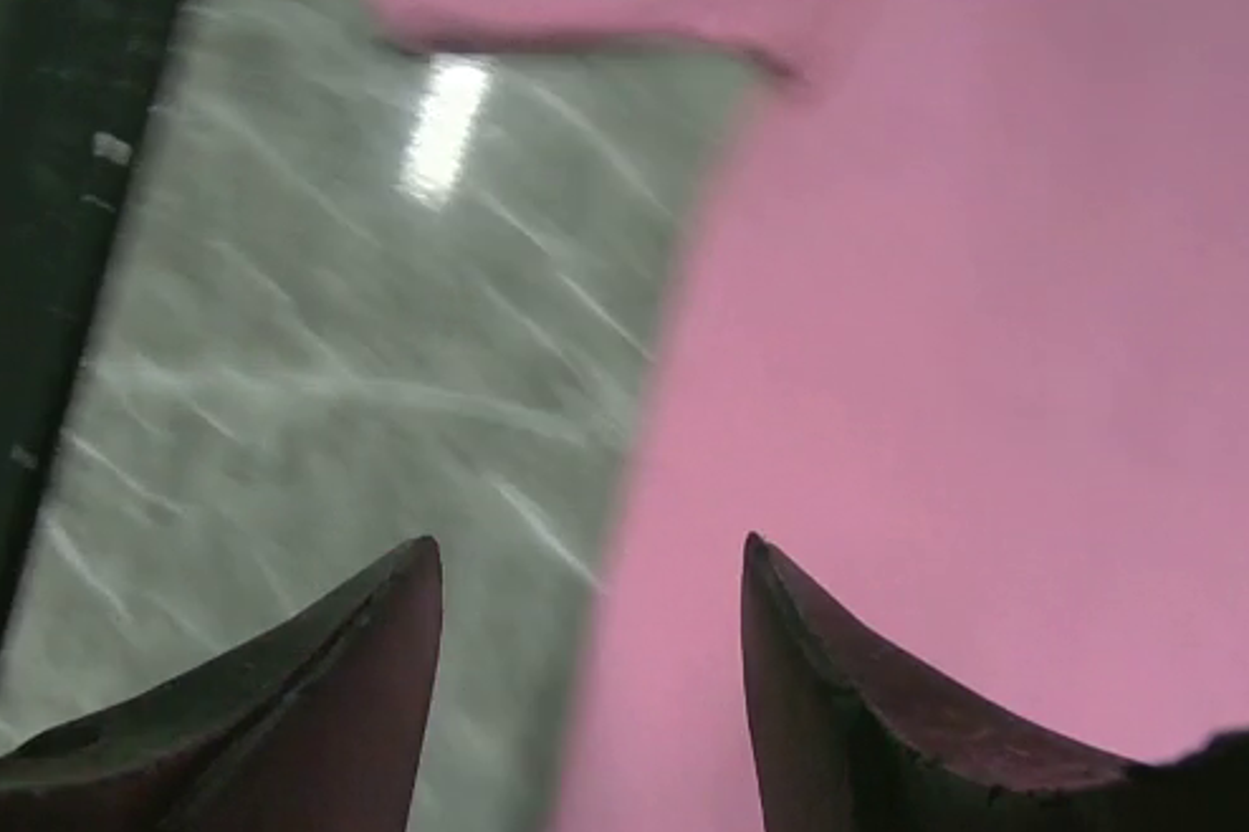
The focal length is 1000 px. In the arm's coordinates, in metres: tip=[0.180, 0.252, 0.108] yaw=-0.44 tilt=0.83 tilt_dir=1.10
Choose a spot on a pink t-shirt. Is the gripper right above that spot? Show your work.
Pink t-shirt: pixel (1037, 347)
Where the gripper would land: (590, 497)
Gap right in the image ≈ 0.111 m
Gap up in the image ≈ 0.037 m
Image right, in the arm's axes = (cos(yaw), sin(yaw)) = (cos(-0.44), sin(-0.44)) = (0.905, -0.426)
Image up, in the arm's axes = (-sin(yaw), cos(yaw)) = (0.426, 0.905)
Move = gap right × image right + gap up × image up = 0.111 × (0.905, -0.426) + 0.037 × (0.426, 0.905) = (0.116, -0.014) m
Target = tip + move = (0.180, 0.252) + (0.116, -0.014) = (0.296, 0.238) m
Length of the move = √(0.116² + (-0.014)²) = 0.117 m
Lined up (within 0.02 m)? 0.117 ≥ 0.02, so no
